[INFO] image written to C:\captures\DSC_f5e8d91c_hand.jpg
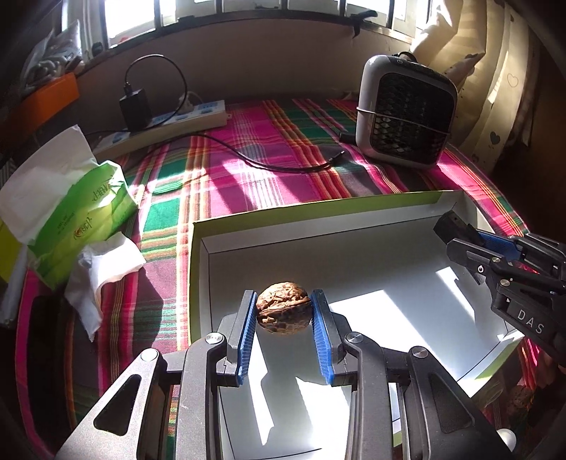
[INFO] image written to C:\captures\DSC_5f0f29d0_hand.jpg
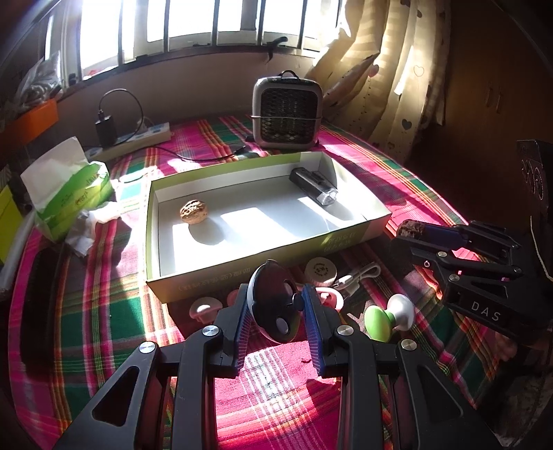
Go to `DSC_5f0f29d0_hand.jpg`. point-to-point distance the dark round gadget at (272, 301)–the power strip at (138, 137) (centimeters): 46.2
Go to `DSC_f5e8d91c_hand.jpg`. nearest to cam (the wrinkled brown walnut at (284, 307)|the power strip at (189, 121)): wrinkled brown walnut
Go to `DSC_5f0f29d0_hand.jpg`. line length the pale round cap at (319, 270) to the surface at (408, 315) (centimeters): 8.4
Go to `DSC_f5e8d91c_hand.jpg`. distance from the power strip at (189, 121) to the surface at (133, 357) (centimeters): 31.0
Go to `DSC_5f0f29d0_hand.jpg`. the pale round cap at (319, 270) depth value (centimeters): 17.2
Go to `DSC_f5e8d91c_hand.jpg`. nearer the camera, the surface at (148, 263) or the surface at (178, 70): surface at (148, 263)
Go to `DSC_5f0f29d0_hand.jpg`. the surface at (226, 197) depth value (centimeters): 25.2
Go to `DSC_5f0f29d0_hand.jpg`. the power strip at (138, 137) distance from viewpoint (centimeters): 35.5
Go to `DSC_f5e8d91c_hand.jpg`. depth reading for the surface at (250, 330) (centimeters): 9.0
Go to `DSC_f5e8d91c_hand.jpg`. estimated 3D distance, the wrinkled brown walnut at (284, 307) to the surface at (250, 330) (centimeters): 2.0
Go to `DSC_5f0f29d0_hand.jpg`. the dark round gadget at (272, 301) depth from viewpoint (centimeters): 10.1
